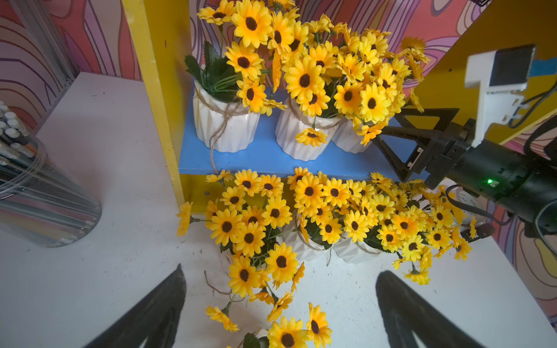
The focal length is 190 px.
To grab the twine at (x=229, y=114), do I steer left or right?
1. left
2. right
1.
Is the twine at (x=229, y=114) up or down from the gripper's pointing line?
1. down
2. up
2.
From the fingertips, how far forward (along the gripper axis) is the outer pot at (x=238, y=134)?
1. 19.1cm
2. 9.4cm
1.
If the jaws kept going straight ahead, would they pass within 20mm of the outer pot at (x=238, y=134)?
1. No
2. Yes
1.
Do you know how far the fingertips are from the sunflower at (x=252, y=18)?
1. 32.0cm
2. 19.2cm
2.
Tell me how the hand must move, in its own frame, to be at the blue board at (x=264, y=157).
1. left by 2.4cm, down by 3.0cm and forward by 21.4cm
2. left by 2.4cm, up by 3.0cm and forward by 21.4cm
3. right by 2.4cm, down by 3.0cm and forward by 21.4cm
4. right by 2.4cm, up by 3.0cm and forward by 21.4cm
1.
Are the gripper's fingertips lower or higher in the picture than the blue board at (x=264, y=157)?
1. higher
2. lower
2.
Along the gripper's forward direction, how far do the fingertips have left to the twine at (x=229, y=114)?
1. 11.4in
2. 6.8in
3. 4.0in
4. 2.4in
2.
